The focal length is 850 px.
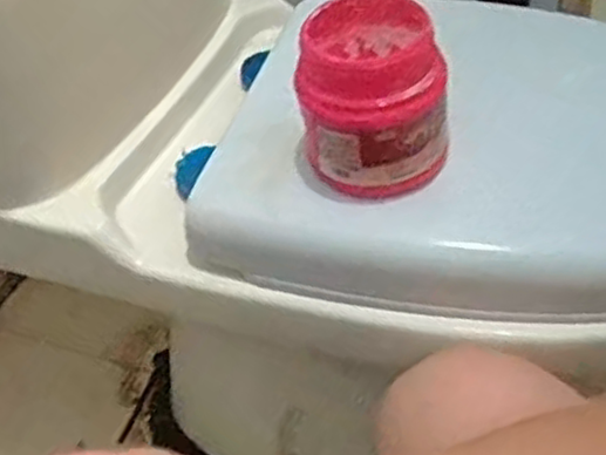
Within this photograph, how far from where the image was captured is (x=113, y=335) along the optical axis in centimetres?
108.0

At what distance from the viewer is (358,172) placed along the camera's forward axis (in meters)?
0.558

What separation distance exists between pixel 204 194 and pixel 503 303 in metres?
0.220

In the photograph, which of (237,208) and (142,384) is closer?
(237,208)

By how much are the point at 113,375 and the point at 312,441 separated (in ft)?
0.985

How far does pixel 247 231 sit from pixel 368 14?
6.84 inches

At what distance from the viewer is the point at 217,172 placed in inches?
24.62

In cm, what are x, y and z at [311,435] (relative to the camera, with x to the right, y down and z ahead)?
(0.9, 21.7, 90.5)

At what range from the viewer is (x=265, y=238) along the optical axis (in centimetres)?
60.1

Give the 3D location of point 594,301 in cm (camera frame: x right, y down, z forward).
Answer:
(18.6, 4.7, 54.6)

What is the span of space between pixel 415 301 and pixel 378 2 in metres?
0.199

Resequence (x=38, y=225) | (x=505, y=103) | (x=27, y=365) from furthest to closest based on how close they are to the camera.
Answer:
(x=27, y=365) > (x=505, y=103) > (x=38, y=225)

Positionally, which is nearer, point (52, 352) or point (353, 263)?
point (353, 263)

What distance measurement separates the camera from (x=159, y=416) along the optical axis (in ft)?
3.354

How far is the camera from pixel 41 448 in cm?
103.5

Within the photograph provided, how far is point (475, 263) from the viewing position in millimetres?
553

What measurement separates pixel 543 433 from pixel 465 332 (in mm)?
158

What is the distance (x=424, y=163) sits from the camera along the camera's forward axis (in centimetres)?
56.4

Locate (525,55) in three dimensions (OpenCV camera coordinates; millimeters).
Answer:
(211, -163, 794)

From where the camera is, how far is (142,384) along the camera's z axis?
1.074 meters

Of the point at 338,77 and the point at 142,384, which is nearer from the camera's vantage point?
the point at 338,77

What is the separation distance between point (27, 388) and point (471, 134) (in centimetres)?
61.7

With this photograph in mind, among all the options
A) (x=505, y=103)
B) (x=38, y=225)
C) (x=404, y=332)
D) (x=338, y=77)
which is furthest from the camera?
(x=505, y=103)
